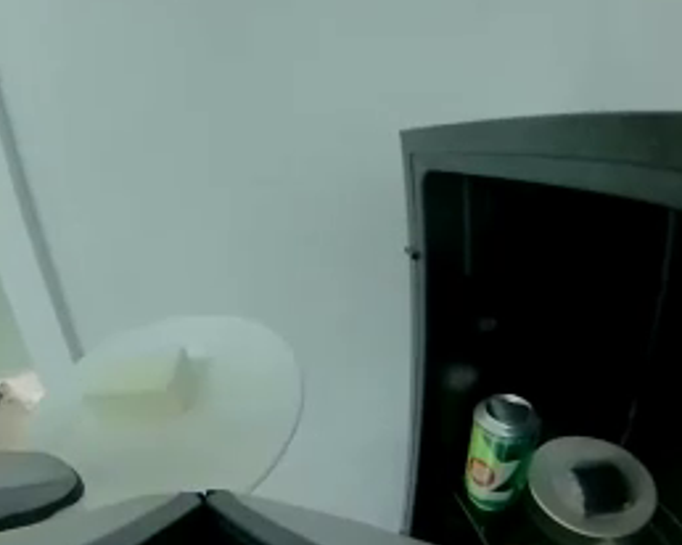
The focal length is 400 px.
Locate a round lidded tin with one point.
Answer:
(596,493)

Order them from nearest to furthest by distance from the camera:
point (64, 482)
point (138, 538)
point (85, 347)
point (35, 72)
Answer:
point (138, 538) < point (64, 482) < point (35, 72) < point (85, 347)

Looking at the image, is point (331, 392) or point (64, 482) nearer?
point (64, 482)

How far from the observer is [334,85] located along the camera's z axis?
614mm

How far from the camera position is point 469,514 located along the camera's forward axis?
0.408 m

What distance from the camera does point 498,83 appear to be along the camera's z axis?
65.6cm

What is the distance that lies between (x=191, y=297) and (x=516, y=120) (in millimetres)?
580

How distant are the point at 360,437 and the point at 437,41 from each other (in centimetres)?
73.3

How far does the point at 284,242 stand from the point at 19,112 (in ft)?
1.710

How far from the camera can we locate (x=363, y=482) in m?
0.840

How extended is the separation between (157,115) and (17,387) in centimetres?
84.3

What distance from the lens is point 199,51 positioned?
0.559 m

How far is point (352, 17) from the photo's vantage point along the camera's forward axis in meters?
0.590

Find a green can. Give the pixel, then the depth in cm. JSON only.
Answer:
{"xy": [498, 448], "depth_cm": 37.8}

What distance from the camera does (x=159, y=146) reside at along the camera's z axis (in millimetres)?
586

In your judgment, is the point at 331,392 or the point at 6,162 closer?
the point at 6,162

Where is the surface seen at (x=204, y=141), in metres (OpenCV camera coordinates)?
(-0.207, -0.214, 0.599)

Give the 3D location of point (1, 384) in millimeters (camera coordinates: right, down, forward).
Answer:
(-921, 311, 808)

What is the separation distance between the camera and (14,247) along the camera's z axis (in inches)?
21.88

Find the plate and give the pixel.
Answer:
(223, 384)
